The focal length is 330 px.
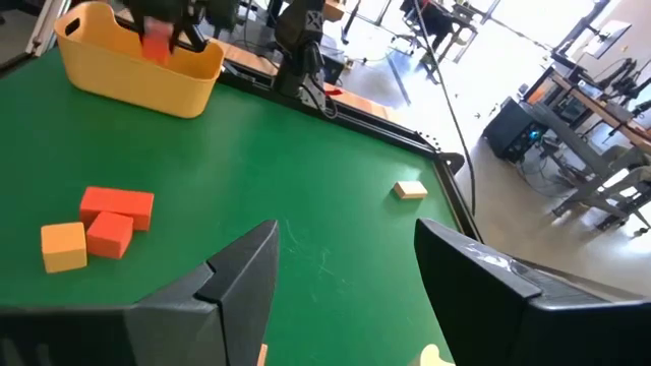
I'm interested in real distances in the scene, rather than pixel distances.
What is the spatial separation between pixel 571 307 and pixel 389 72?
13.608 ft

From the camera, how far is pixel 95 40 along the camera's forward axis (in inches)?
19.98

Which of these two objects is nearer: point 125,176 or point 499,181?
point 125,176

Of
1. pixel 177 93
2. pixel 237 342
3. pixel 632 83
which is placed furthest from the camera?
pixel 632 83

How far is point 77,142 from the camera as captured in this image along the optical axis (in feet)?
1.29

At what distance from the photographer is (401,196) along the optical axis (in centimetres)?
58.9

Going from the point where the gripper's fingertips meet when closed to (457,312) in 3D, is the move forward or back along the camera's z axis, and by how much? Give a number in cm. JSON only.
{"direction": "back", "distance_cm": 2.6}

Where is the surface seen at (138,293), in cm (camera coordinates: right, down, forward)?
(-17.1, 10.3, 30.2)

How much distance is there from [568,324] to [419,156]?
717 mm

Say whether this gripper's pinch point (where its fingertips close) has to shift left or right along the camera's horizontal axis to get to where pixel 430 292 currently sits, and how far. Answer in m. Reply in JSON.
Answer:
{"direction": "right", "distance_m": 0.022}

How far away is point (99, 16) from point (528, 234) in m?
2.91

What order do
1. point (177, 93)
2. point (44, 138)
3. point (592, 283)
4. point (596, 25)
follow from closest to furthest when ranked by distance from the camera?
point (44, 138)
point (177, 93)
point (592, 283)
point (596, 25)

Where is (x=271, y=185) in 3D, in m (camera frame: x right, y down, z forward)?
(-0.077, 0.006, 0.477)

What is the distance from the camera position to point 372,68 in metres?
3.81

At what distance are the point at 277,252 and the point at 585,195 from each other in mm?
3784

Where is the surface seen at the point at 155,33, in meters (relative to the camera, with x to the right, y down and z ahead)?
(-0.224, -0.197, 0.435)

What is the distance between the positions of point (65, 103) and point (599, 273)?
3.36 m

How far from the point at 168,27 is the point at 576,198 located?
3645mm

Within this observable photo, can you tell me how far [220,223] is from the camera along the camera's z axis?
15.51 inches

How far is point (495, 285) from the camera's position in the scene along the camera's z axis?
0.07 metres

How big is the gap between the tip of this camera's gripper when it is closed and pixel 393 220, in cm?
44.2

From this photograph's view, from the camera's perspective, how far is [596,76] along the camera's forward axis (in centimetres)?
335.3

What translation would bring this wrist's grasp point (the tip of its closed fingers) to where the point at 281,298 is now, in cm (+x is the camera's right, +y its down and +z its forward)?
(-5.7, 10.8, 24.7)

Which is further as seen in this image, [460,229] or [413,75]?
[413,75]

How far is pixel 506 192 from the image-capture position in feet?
9.69

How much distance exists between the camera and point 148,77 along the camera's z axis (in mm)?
447

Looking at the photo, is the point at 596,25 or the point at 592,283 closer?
the point at 592,283
